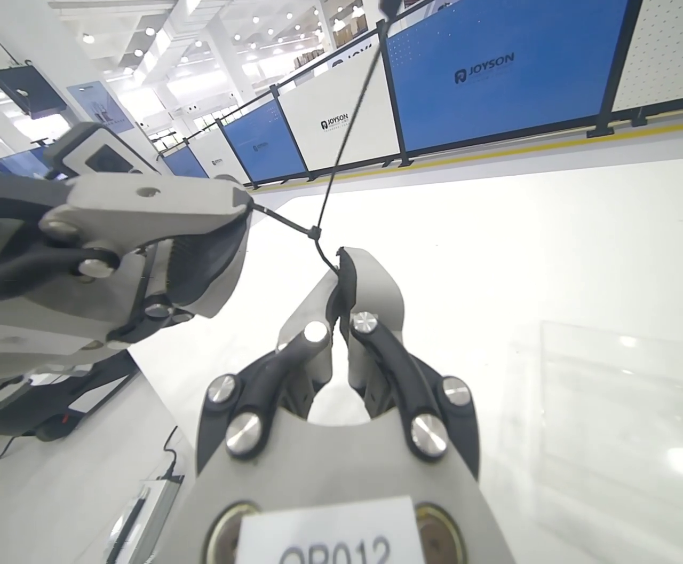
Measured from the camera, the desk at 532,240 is 0.30 m away.
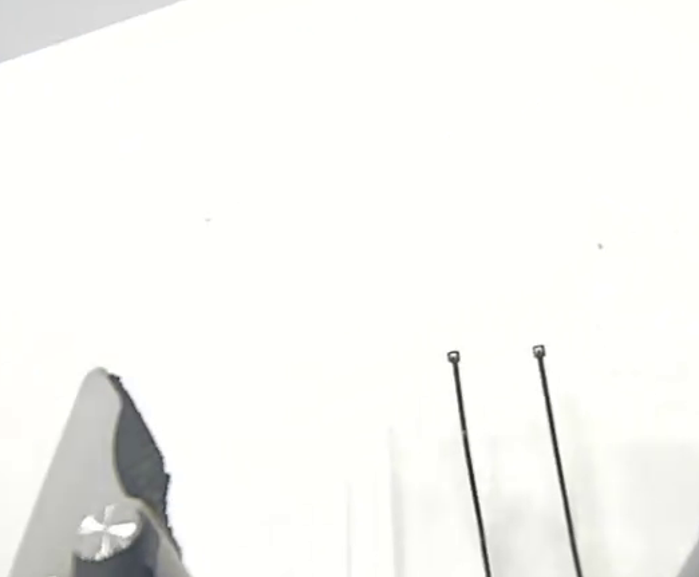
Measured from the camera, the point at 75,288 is 0.43 m away.
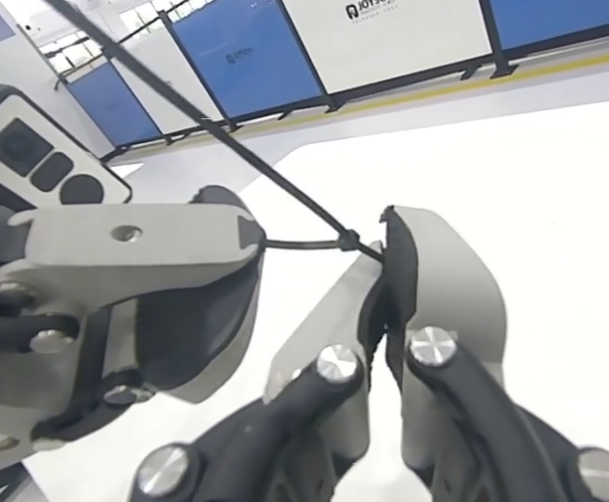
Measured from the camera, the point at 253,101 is 3.55 m away.
